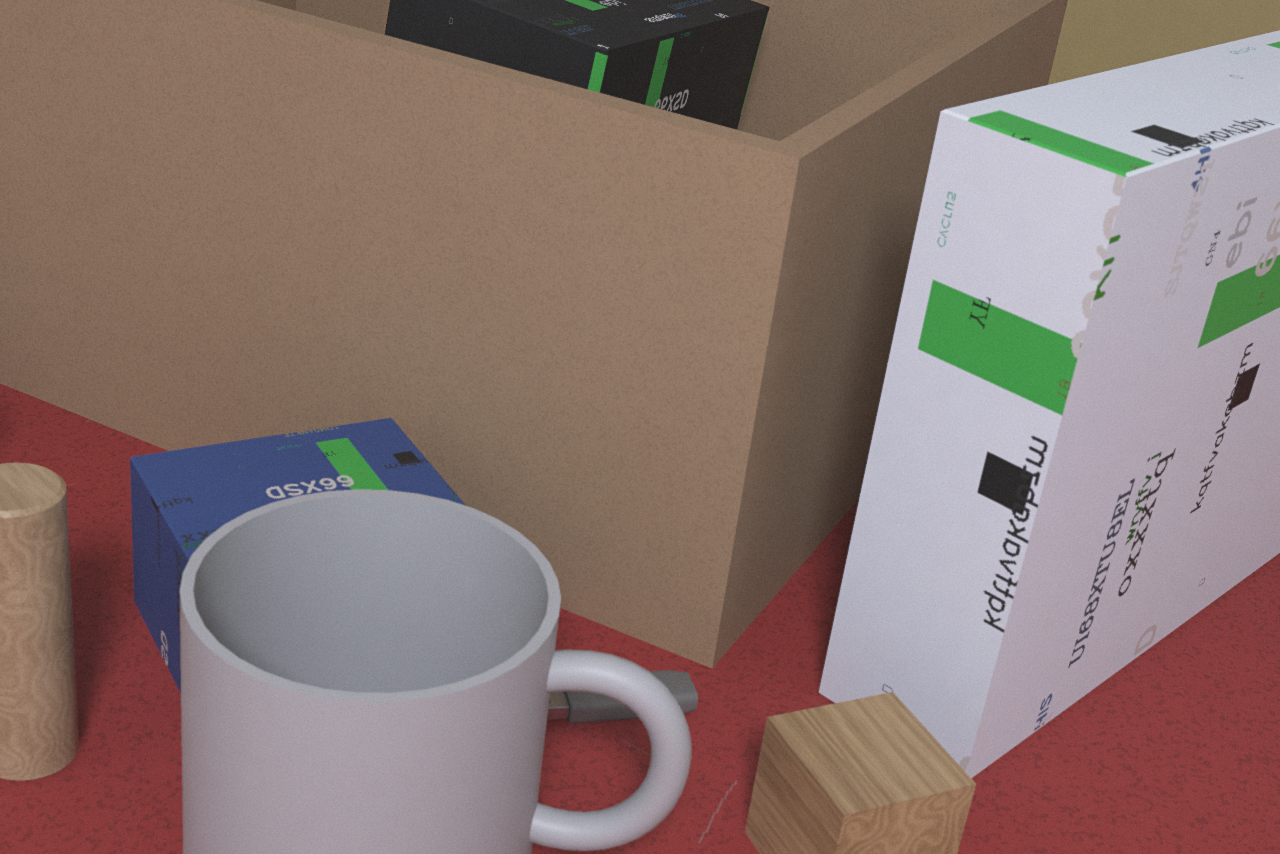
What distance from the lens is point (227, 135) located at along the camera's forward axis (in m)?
0.536

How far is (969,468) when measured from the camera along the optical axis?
1.496 feet

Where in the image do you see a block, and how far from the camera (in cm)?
(856, 783), 42.1 cm

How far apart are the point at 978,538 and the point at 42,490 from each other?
0.249 meters

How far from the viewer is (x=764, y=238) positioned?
46.1 centimetres

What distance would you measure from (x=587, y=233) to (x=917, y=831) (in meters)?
0.193

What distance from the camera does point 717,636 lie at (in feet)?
1.706

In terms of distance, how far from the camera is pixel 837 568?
58.8 centimetres

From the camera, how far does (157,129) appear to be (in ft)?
1.802

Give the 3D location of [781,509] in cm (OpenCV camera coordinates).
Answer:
(4.6, 2.7, 54.0)

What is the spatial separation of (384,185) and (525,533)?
0.396 ft

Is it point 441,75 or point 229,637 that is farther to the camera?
point 441,75

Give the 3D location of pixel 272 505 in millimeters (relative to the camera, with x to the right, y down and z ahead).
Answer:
(-94, 20, 421)

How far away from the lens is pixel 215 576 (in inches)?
16.02

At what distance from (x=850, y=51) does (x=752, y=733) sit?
1.163 feet

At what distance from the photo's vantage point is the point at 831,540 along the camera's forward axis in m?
0.605

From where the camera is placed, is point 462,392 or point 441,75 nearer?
point 441,75

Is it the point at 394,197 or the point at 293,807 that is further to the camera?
the point at 394,197
